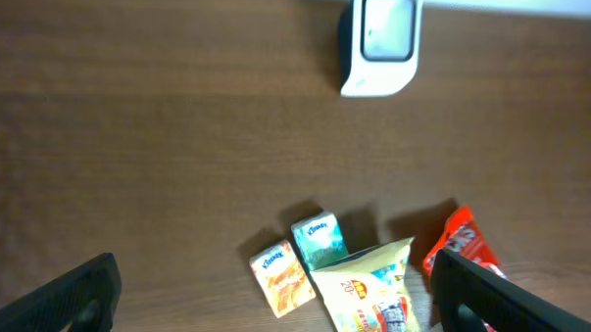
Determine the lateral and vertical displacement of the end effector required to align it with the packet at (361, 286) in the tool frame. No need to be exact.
10 centimeters to the right; 23 centimeters down
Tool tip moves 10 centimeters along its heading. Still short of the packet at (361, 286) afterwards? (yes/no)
yes
